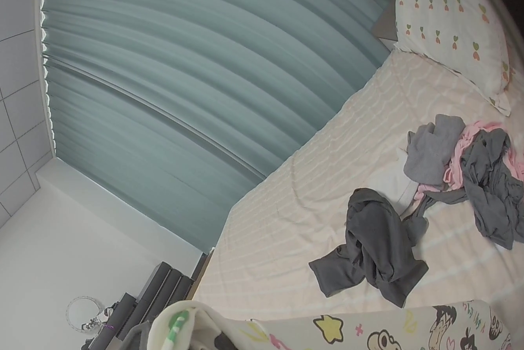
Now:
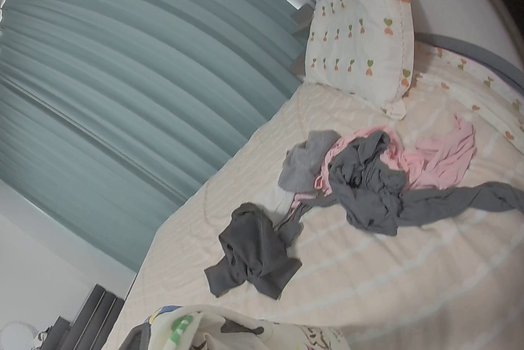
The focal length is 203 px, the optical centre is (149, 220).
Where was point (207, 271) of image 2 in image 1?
[313, 264]
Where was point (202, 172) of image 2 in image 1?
[280, 145]
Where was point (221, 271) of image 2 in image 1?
[331, 266]
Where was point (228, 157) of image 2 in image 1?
[312, 129]
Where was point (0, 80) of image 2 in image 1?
[53, 64]
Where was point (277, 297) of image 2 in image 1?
[401, 304]
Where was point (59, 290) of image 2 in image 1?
[125, 267]
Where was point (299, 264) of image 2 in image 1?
[425, 268]
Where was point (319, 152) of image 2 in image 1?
[450, 141]
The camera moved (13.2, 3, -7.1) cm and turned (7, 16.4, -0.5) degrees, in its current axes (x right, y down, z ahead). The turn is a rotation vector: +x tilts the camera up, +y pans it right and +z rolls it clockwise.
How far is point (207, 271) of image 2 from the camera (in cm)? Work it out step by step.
Same point in image 1: (313, 264)
Lens distortion: too large to triangulate
Estimated depth ≈ 65.3 cm
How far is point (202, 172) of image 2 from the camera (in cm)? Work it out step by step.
Same point in image 1: (280, 145)
Lens distortion: too large to triangulate
Estimated depth ≈ 167.1 cm
